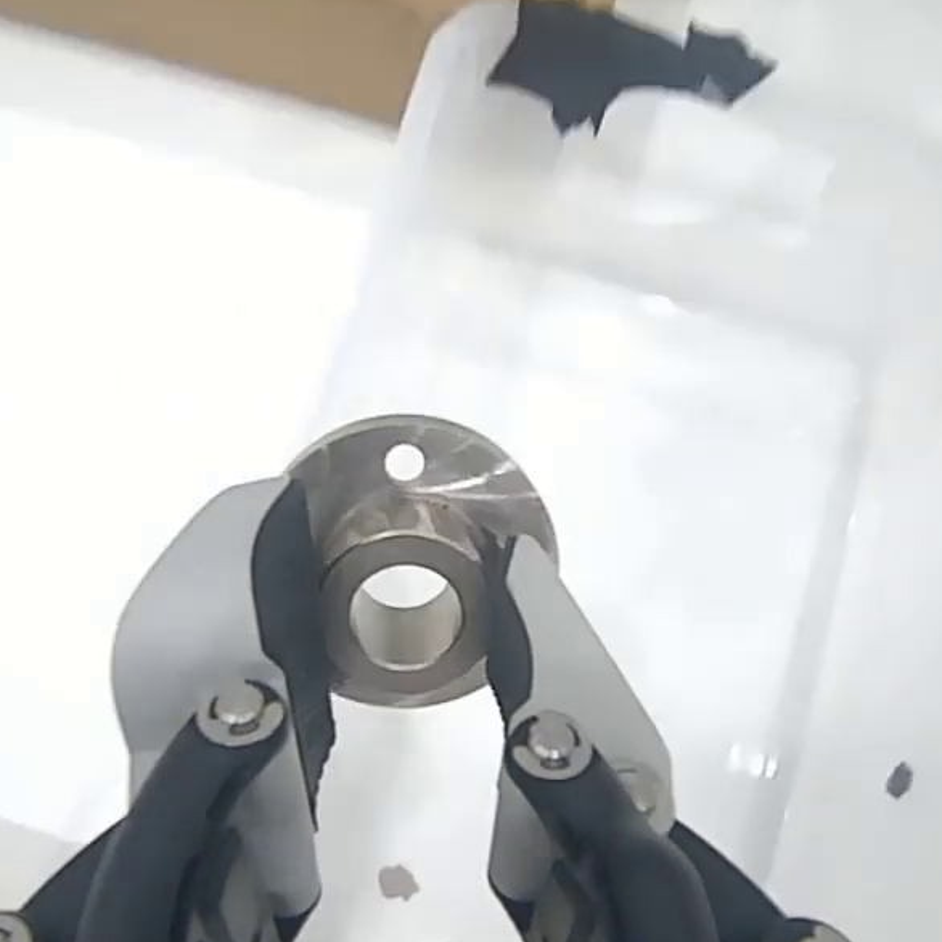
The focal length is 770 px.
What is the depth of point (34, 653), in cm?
27.4
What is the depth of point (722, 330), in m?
0.29
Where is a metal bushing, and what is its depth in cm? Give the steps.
Pixel: (397, 492)
Opposite edges: (403, 415), (462, 695)
Apparent size = sqrt((462 - 403)**2 + (695 - 415)**2) = 286 px
Physical size ~ 5.1 cm
Distance = focal length * physical size / apparent size = 770 * 5.1 / 286 = 13.7 cm
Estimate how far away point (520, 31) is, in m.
0.21
